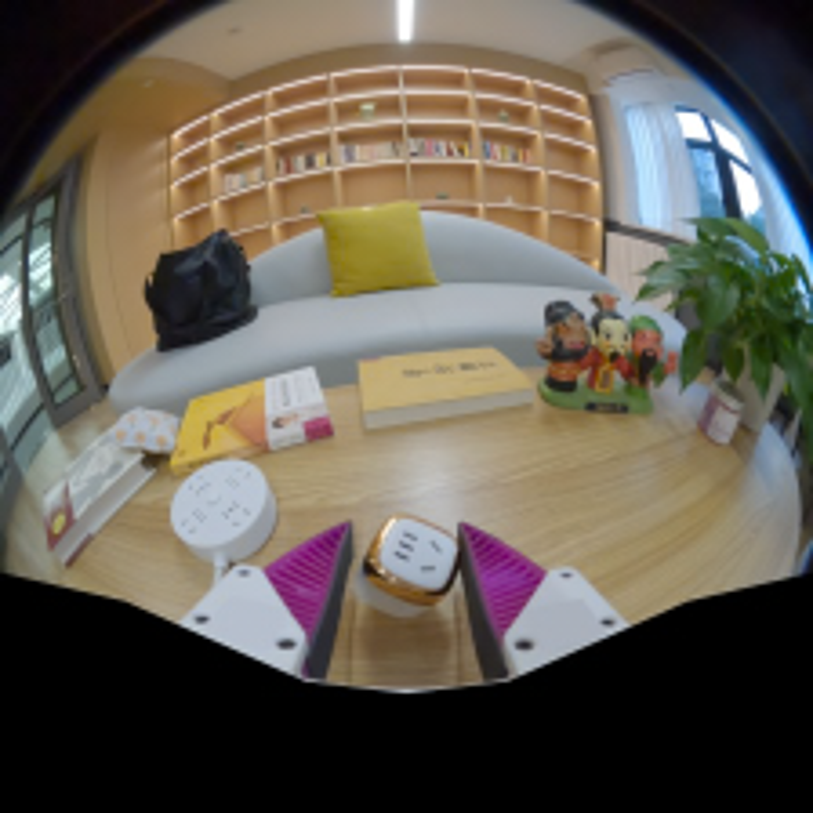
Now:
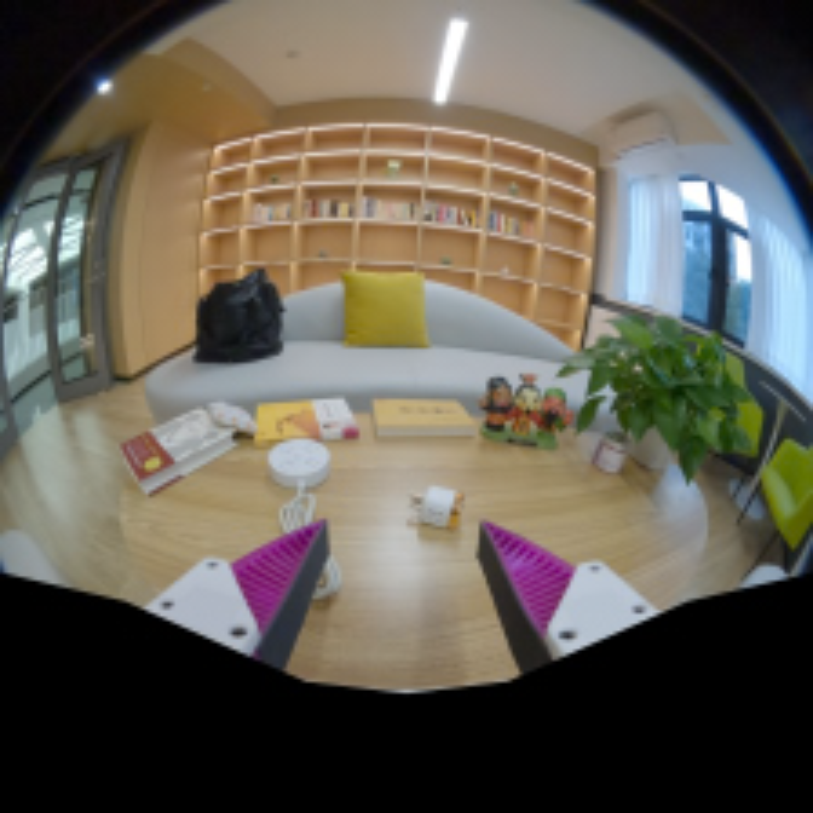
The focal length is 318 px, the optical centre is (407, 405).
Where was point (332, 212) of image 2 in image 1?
[308, 165]
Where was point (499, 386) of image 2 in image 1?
[565, 316]
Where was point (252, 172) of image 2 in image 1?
[215, 146]
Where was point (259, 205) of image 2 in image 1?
[229, 175]
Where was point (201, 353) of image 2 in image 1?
[162, 341]
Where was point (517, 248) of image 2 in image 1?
[518, 176]
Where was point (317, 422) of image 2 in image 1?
[265, 418]
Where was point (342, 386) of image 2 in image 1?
[324, 349]
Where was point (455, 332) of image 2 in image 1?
[466, 264]
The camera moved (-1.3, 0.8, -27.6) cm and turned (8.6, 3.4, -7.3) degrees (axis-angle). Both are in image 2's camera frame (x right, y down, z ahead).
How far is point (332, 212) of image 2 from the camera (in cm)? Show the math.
In image 1: (308, 165)
Lens distortion: too large to triangulate
Depth ≈ 248.1 cm
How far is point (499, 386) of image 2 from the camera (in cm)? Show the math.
In image 1: (565, 316)
Lens distortion: too large to triangulate
Depth ≈ 62.1 cm
